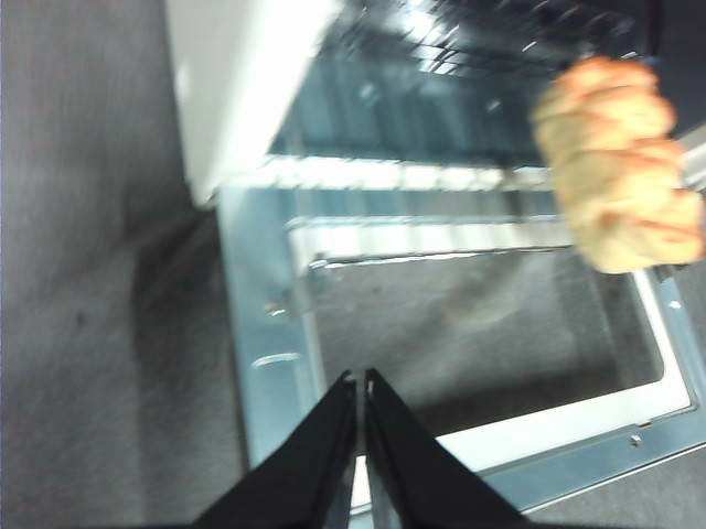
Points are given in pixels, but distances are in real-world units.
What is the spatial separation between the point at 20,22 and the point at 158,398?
7.96 inches

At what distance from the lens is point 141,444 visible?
210mm

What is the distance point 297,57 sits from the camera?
146 mm

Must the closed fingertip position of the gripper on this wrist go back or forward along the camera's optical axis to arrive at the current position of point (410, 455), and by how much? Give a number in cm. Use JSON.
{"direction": "back", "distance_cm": 5.3}

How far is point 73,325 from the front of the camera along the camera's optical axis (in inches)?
8.46

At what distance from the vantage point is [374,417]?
0.093m

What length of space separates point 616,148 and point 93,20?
0.892ft

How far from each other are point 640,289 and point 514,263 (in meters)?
0.079

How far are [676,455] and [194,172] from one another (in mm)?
294

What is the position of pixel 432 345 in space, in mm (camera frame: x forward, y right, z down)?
(285, 41, 46)

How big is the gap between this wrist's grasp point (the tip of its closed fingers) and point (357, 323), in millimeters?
138

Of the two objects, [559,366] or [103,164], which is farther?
[559,366]

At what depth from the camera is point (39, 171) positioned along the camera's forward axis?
0.757ft

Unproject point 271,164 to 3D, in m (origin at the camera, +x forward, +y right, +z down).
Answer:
(0.221, -0.039, -0.044)

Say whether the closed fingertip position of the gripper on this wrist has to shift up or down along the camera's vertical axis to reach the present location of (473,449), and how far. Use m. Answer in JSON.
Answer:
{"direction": "down", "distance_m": 0.056}

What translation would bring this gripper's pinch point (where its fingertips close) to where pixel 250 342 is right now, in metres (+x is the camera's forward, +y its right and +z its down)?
(0.070, -0.045, 0.004)

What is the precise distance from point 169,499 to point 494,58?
11.80 inches

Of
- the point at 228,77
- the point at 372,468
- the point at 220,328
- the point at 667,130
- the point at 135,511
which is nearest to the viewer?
the point at 372,468

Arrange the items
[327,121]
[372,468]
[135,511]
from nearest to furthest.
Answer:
[372,468] → [135,511] → [327,121]

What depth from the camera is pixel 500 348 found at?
30.4 cm

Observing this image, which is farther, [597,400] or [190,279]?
[597,400]

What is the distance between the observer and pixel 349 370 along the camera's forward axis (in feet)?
0.844

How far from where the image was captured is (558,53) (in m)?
0.322

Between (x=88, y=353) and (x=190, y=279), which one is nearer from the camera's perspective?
(x=88, y=353)

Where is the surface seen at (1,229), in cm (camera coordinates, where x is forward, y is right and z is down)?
(21.6, -15.5, -1.5)

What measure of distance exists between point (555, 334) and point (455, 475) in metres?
0.277

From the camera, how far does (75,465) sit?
0.198m
